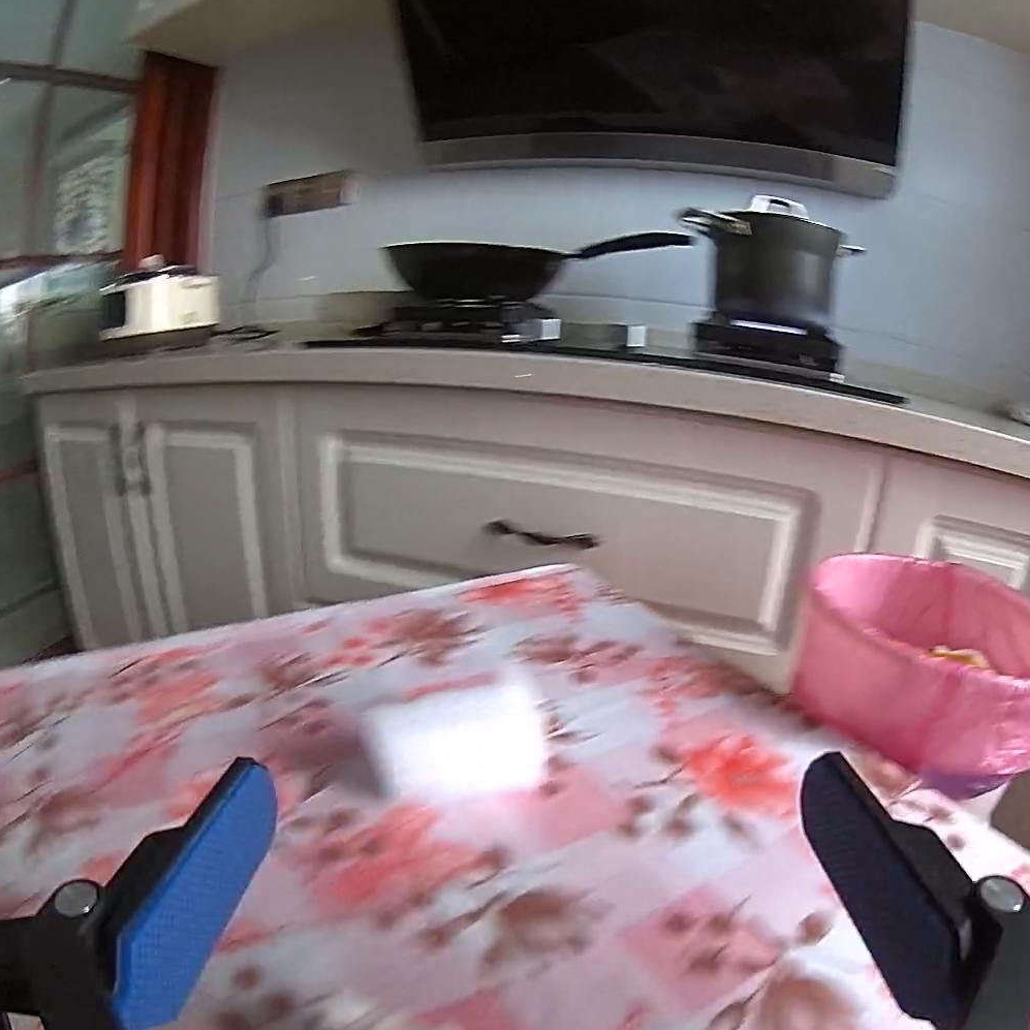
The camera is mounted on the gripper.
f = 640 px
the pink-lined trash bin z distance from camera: 34.1 cm.
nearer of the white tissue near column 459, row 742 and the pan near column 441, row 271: The white tissue.
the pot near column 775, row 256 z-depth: 73.2 cm.
